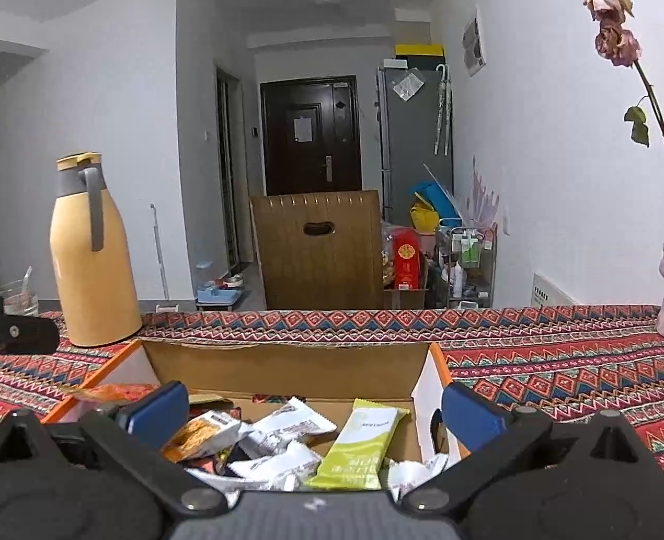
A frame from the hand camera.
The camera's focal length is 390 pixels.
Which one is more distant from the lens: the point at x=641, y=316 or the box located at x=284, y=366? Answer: The point at x=641, y=316
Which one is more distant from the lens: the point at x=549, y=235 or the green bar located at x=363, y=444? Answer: The point at x=549, y=235
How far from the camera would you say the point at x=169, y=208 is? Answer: 266.3 centimetres
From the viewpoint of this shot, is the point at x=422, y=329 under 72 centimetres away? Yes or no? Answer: Yes
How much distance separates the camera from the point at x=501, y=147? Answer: 176.3 centimetres
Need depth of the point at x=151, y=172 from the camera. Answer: 260.1 centimetres
